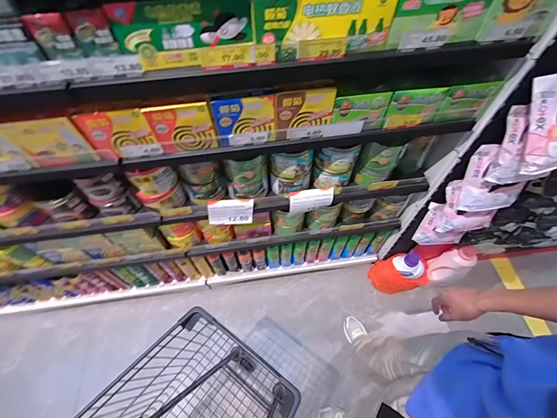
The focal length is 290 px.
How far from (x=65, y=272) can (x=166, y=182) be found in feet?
2.447

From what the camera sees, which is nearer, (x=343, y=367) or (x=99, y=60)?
(x=99, y=60)

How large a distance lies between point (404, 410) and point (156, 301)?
134.6 cm

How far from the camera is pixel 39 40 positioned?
0.458m

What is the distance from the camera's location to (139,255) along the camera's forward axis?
113.5 cm

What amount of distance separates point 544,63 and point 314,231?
81.7 cm

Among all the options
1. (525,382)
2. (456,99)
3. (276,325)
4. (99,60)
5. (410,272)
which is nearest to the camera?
(525,382)

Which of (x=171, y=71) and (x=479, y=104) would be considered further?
(x=479, y=104)

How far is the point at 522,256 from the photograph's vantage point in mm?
1617

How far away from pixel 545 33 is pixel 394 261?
3.225 feet

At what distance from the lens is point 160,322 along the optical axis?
158.4cm

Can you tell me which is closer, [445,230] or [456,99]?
[456,99]

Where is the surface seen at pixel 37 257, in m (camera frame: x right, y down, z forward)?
(-0.887, 0.178, 1.054)

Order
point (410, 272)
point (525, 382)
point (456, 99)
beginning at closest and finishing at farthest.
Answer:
point (525, 382)
point (456, 99)
point (410, 272)

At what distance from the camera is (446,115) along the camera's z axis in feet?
2.399

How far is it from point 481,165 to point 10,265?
5.276 ft

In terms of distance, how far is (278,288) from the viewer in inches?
62.31

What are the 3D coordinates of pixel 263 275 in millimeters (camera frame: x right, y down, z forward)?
(-79, 352, 1523)

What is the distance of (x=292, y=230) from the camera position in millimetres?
1152

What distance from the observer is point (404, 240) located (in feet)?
4.403

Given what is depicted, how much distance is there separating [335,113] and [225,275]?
1.049 meters

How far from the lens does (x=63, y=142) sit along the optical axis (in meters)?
0.625

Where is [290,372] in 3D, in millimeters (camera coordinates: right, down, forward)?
(56, 777, 1364)
